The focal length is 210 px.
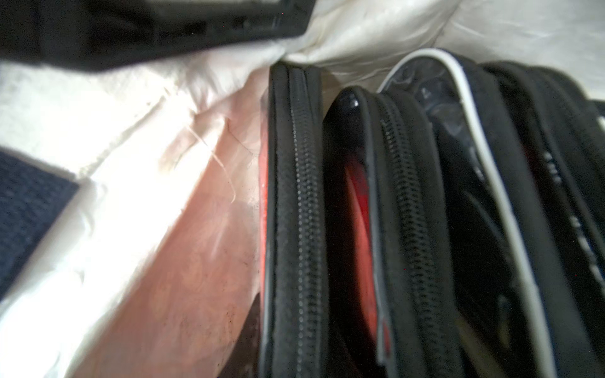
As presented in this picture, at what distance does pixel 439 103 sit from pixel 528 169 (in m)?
0.033

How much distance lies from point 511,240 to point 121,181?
12.7 centimetres

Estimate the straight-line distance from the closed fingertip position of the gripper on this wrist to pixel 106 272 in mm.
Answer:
73

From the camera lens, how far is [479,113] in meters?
0.070

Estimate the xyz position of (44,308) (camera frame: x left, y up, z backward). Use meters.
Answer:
(0.079, -0.036, -0.067)

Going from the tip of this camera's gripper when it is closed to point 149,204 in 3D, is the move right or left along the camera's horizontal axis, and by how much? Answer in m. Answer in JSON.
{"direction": "left", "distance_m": 0.054}

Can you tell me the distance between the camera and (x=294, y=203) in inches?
2.36

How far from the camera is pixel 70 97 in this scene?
0.191ft

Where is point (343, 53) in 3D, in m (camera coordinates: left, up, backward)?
(-0.020, 0.050, -0.086)

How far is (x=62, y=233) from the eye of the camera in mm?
69

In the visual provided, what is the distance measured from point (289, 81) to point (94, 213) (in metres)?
0.079

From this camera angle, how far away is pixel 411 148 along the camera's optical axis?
69 millimetres

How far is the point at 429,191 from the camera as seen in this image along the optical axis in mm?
65

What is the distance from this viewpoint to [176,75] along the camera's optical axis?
0.064m

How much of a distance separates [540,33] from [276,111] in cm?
11.5

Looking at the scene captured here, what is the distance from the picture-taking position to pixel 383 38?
0.089 m

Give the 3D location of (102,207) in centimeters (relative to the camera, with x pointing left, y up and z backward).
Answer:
(6.6, -0.7, -7.4)

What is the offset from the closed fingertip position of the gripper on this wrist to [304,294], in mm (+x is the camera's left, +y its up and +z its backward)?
(-2, 25, 41)

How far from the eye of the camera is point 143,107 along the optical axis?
0.066 metres

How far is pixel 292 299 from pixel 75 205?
76 mm

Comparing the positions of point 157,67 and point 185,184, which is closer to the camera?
point 157,67

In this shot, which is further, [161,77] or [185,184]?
[185,184]
